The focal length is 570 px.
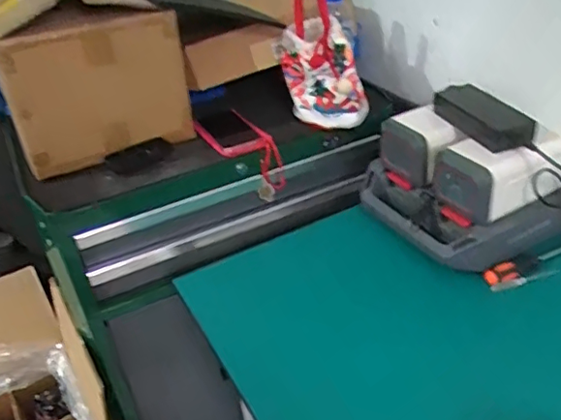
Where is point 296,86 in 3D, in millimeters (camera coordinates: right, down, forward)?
(30, -228, 1052)

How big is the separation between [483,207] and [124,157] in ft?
1.867

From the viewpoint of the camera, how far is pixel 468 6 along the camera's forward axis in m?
1.165

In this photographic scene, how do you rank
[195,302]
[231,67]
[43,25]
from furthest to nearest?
[231,67] > [195,302] > [43,25]

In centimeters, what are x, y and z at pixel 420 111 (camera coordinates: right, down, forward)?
(22.6, -15.9, 92.0)

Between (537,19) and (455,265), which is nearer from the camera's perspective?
(455,265)

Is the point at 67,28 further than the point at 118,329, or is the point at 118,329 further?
the point at 118,329

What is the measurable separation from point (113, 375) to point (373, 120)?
0.718m

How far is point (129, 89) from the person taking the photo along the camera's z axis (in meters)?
0.975

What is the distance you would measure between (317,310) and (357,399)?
6.87 inches

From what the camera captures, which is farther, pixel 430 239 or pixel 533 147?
pixel 430 239

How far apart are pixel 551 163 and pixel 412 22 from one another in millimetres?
480

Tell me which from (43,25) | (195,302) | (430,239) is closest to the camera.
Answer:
(43,25)

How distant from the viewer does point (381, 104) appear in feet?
3.551

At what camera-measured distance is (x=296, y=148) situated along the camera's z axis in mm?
1017

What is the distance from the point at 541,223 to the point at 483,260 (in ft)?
0.421

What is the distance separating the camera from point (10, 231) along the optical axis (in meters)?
1.363

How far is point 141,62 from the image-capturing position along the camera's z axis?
36.15 inches

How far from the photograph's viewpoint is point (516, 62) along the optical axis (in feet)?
3.959

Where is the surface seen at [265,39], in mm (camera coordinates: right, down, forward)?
(-28, -325, 1086)

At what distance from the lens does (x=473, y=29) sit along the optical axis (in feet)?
3.849

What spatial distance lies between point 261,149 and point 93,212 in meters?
0.293

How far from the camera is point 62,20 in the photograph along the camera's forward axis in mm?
783
